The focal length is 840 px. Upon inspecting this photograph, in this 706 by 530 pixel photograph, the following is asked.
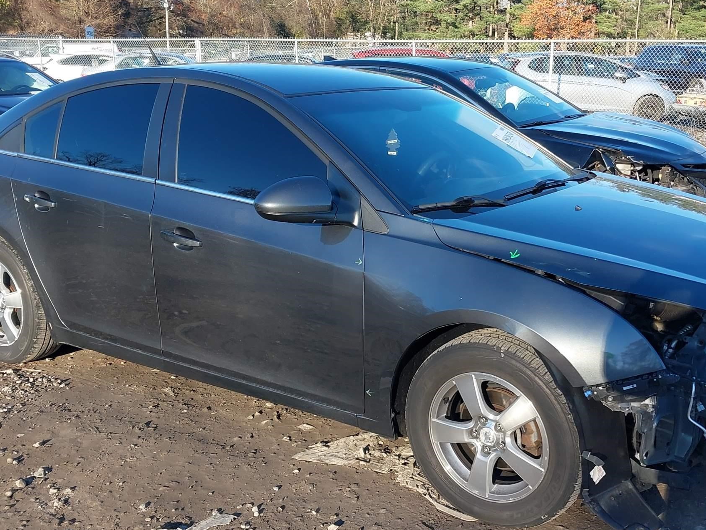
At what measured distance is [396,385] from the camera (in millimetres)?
3537

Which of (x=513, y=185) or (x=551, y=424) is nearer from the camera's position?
(x=551, y=424)

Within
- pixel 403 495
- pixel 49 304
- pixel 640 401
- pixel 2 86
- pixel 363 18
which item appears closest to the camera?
pixel 640 401

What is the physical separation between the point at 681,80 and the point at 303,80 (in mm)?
16793

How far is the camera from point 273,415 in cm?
446

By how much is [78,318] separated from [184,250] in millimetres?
951

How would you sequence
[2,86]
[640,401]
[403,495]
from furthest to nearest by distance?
[2,86] → [403,495] → [640,401]

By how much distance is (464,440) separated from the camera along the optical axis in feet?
11.0

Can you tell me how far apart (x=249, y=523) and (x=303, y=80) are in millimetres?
2190

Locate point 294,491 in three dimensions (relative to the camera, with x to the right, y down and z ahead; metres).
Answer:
(-0.26, 1.00, 3.69)

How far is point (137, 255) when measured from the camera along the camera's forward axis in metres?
4.23

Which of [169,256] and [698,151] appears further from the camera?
[698,151]

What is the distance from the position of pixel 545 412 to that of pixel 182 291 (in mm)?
1879

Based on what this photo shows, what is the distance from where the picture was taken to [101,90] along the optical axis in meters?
4.60

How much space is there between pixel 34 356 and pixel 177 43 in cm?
2459

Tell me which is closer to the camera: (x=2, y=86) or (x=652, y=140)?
(x=652, y=140)

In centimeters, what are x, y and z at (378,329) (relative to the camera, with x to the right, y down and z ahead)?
(11, 27, 349)

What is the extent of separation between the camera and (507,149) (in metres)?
4.50

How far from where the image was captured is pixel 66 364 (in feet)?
17.1

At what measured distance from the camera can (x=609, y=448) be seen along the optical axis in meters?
3.05

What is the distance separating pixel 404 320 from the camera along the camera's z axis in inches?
134

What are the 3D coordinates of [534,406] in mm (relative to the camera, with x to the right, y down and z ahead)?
(689, 538, 3139)

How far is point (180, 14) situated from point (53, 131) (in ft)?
170
